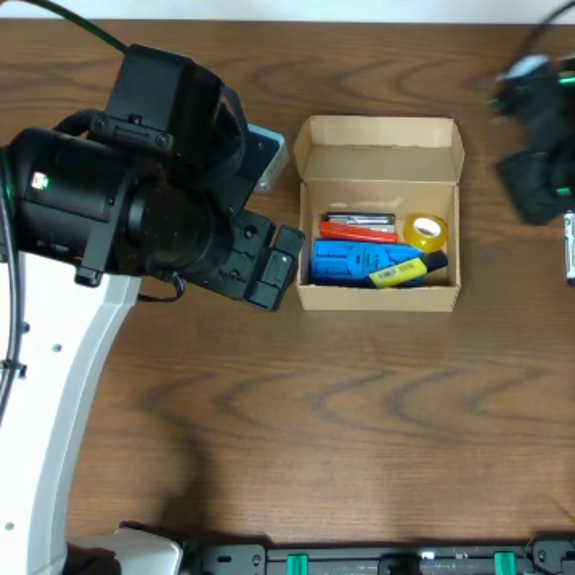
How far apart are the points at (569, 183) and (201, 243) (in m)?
0.306
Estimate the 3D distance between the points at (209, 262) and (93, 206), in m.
0.163
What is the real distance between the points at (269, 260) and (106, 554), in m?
0.229
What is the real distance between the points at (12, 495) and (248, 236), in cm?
23.8
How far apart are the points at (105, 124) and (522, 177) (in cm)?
36.1
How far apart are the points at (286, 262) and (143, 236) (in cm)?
17.3
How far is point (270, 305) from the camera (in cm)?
55.0
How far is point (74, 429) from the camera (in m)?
0.400
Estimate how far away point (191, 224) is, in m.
0.477
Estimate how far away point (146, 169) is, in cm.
38.3
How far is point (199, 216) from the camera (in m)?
0.489
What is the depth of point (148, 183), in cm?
38.0
